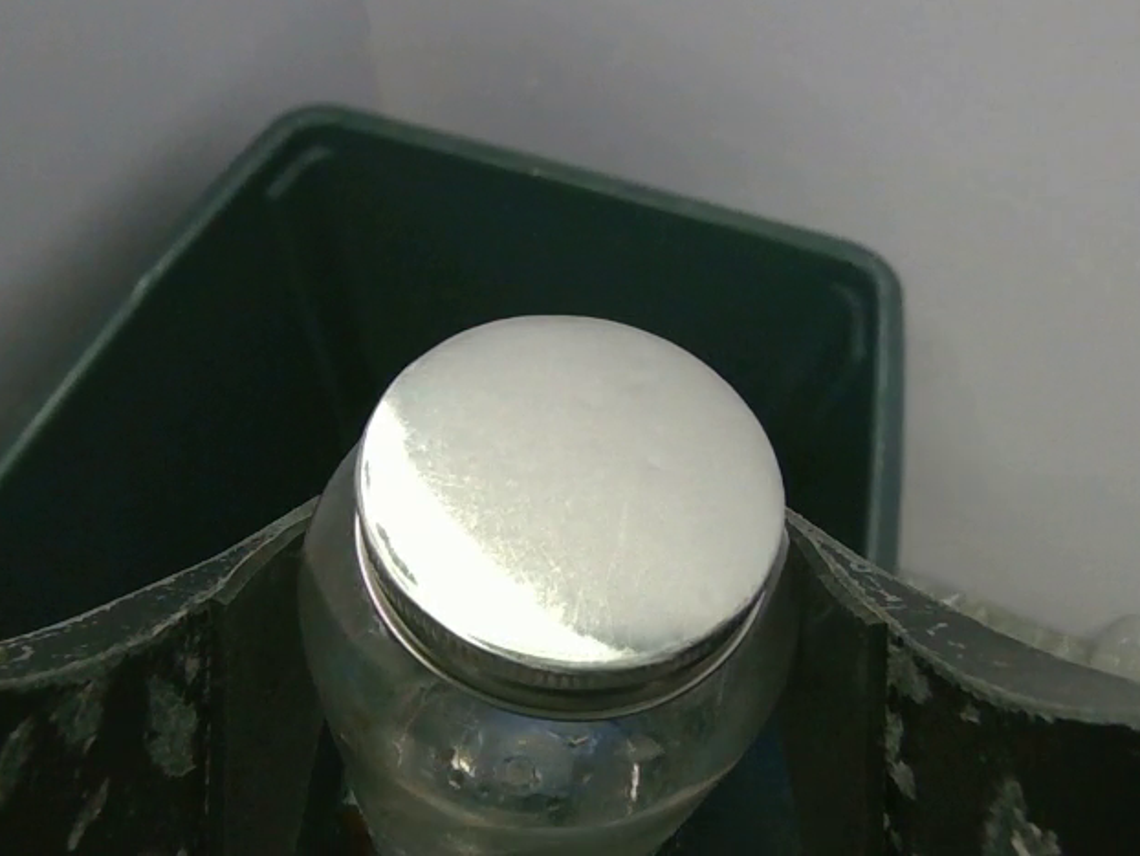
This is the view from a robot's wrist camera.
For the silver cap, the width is 53 mm.
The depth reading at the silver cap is 98 mm.
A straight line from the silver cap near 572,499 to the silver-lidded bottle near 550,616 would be 15 mm long.
